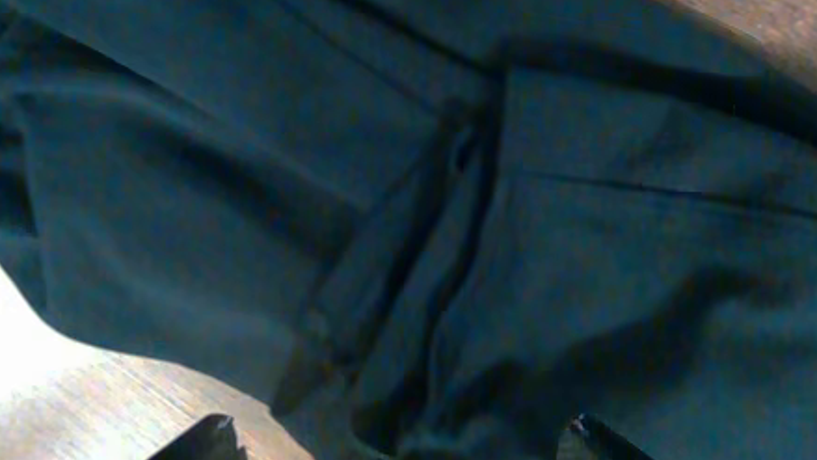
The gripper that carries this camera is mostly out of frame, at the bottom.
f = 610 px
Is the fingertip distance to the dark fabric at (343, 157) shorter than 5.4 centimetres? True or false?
False
